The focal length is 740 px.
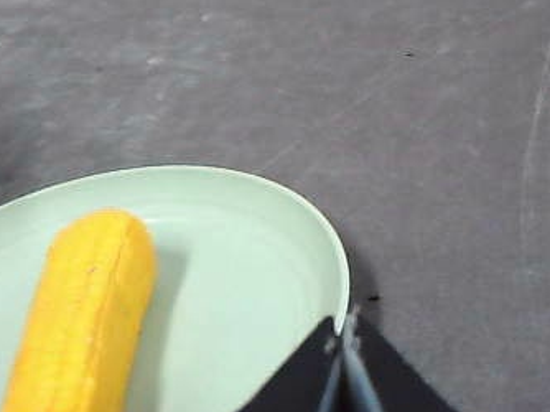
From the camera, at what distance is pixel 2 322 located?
12.98 inches

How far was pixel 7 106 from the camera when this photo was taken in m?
0.529

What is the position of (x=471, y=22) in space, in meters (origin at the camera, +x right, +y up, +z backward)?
(0.145, 0.136, -0.534)

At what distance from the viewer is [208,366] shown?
28.8cm

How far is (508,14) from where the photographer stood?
1.758ft

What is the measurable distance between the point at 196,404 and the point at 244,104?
247mm

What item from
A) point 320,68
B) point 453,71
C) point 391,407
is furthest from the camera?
point 320,68

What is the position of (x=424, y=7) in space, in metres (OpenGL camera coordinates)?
(0.117, 0.156, -0.572)

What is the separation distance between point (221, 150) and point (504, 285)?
0.635 feet

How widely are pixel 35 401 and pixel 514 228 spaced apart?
0.695 ft

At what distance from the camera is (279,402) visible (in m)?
0.096

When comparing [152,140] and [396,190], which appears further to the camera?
[152,140]

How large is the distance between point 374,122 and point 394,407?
0.351m

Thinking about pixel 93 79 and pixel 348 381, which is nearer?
pixel 348 381

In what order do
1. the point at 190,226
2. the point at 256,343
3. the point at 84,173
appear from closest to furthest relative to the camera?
the point at 256,343
the point at 190,226
the point at 84,173

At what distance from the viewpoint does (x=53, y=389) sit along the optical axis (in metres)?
0.246

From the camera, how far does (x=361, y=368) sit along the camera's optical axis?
0.107 metres

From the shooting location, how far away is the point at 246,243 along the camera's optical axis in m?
0.342

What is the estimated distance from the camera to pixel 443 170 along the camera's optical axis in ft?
1.252

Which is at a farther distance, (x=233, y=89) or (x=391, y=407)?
(x=233, y=89)

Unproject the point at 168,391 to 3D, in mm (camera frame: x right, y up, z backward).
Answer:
(-39, -69, -281)

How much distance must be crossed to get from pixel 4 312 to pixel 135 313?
7.3cm

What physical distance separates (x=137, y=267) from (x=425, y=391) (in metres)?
0.221
